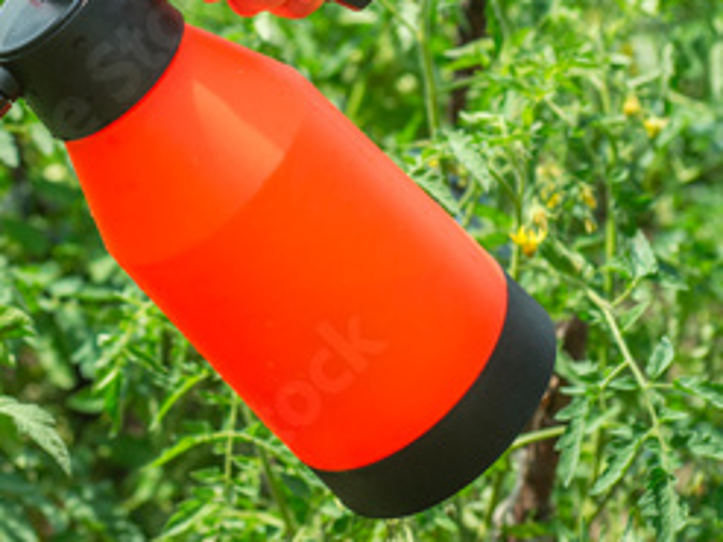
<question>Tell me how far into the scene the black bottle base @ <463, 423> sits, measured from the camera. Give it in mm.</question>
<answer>796</answer>
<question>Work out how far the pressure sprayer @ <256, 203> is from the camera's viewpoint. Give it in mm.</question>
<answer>766</answer>
